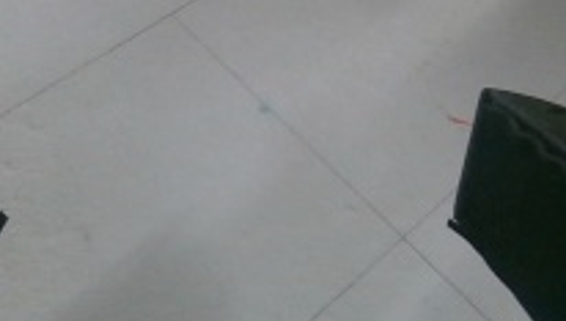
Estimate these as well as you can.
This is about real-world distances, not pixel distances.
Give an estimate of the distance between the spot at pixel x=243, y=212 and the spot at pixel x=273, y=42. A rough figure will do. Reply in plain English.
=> The estimated distance from the spot at pixel x=273, y=42 to the spot at pixel x=243, y=212 is 0.06 metres.
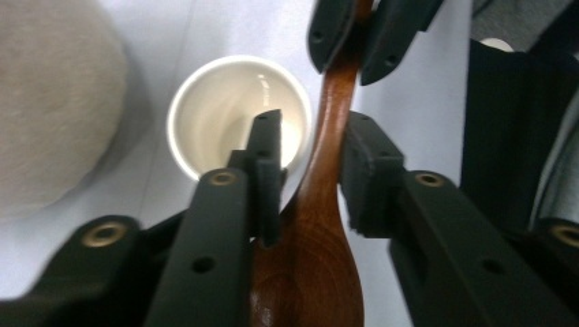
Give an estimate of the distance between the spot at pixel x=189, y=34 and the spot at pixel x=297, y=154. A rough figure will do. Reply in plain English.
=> The estimated distance from the spot at pixel x=297, y=154 to the spot at pixel x=189, y=34 is 0.14 metres.
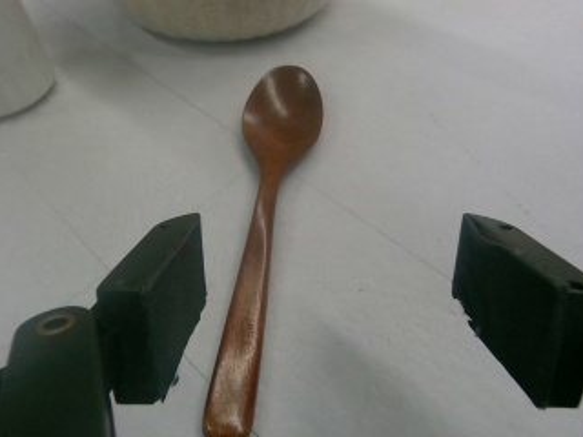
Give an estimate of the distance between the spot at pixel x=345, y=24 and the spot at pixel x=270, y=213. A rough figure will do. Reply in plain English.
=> The estimated distance from the spot at pixel x=270, y=213 to the spot at pixel x=345, y=24 is 0.18 metres.
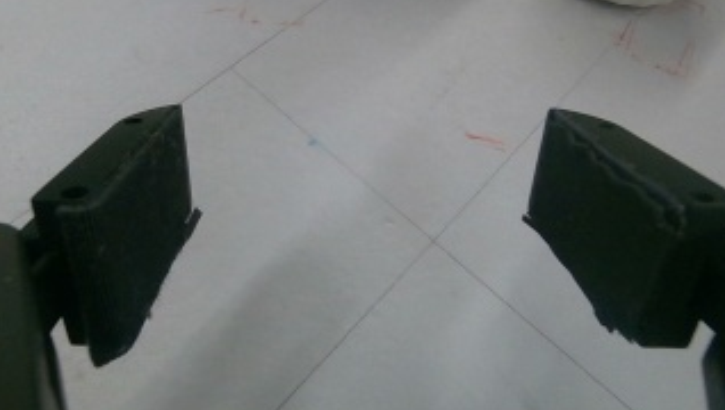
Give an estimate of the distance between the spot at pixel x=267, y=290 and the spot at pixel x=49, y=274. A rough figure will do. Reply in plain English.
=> The estimated distance from the spot at pixel x=49, y=274 to the spot at pixel x=267, y=290 is 0.07 metres.
